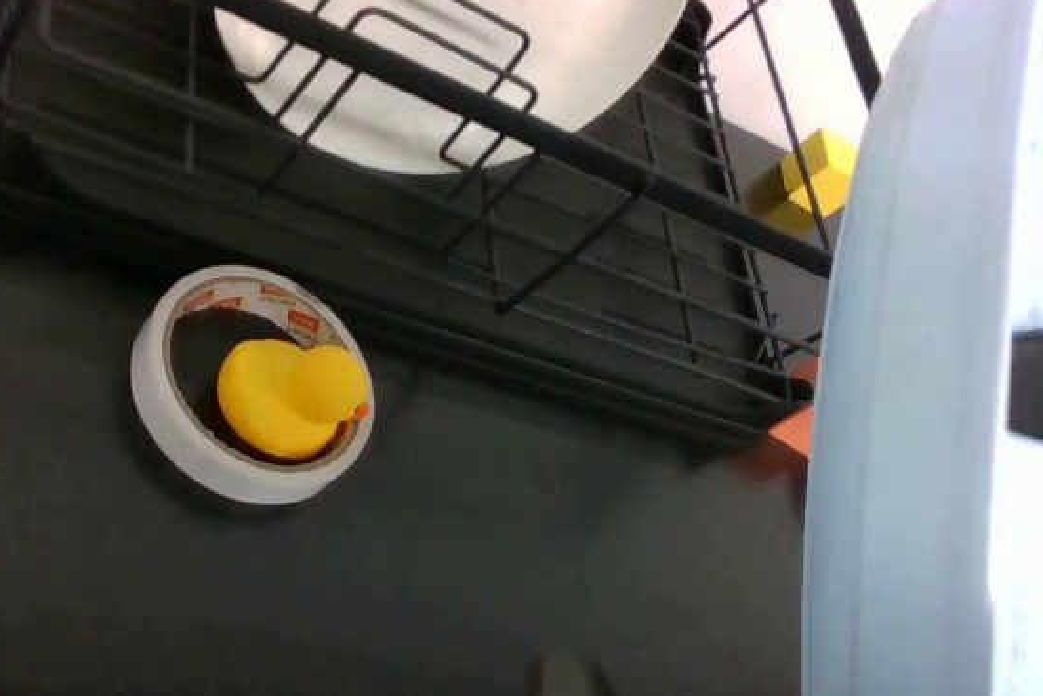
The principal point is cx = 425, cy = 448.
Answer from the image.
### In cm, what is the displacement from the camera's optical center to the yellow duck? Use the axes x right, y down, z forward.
(-5.5, -2.1, 45.1)

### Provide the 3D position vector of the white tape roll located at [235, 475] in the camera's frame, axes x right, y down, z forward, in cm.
(-7.2, 1.0, 43.1)

